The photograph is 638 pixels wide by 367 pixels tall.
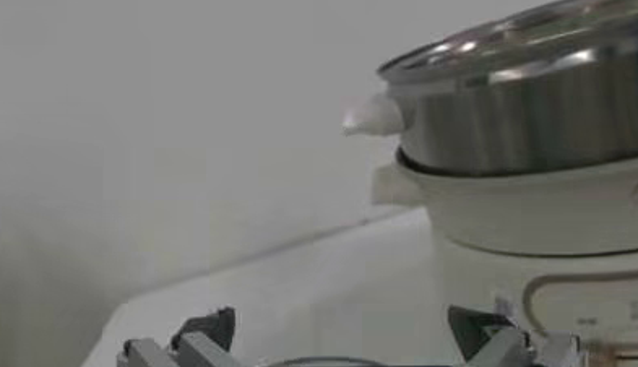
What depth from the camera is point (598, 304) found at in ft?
1.022

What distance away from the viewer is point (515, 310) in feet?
1.140

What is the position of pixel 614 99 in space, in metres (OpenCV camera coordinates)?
(0.150, -0.042, 0.275)

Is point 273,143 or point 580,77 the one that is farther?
point 273,143

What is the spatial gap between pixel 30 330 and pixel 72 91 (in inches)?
14.60

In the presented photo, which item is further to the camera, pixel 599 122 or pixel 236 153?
pixel 236 153

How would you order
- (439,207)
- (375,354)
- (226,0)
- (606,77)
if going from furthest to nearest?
1. (226,0)
2. (375,354)
3. (439,207)
4. (606,77)

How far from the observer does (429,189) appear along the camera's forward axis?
1.240 ft

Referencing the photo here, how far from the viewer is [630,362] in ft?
1.036

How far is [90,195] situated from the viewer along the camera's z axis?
747mm

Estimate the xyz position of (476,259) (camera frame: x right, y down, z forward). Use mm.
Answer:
(107, 51, 364)

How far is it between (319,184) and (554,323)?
1.463 feet

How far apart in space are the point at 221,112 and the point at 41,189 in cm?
28.1

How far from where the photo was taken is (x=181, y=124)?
72.4 cm

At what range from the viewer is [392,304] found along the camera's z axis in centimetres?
51.3

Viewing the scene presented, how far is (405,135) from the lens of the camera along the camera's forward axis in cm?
40.0

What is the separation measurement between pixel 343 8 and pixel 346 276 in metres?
0.338

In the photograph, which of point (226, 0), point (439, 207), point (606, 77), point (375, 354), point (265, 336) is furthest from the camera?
point (226, 0)

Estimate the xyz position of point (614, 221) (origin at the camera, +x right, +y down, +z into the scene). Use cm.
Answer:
(16.2, 2.1, 29.5)

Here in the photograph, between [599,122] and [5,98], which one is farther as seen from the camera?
[5,98]

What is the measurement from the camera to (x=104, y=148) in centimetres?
73.1

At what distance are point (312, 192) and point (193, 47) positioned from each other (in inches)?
9.77

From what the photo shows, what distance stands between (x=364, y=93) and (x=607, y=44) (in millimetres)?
456
